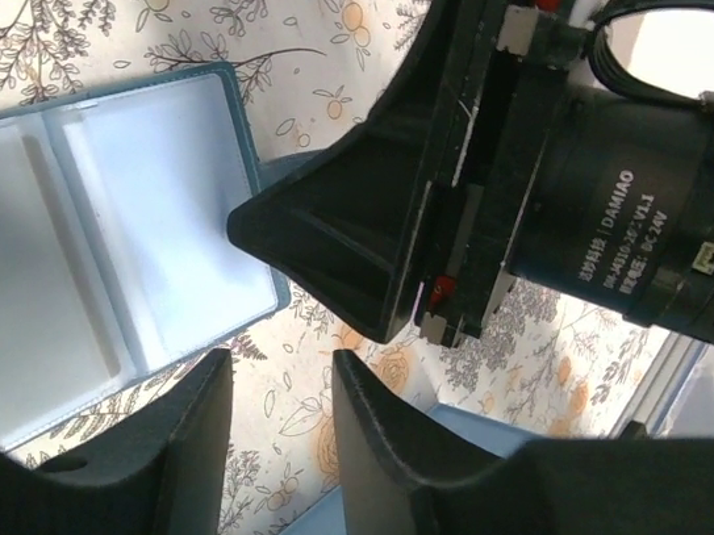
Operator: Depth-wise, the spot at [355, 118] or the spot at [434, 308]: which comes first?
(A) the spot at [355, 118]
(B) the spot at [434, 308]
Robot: B
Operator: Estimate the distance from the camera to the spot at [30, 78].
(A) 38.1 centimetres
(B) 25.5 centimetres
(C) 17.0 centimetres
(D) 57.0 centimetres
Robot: C
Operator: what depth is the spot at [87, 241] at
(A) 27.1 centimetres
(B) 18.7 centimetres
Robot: B
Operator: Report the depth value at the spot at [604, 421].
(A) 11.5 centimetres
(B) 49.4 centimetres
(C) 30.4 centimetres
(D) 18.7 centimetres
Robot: B
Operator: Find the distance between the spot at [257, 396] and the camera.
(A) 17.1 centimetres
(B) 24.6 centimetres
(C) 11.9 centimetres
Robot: B
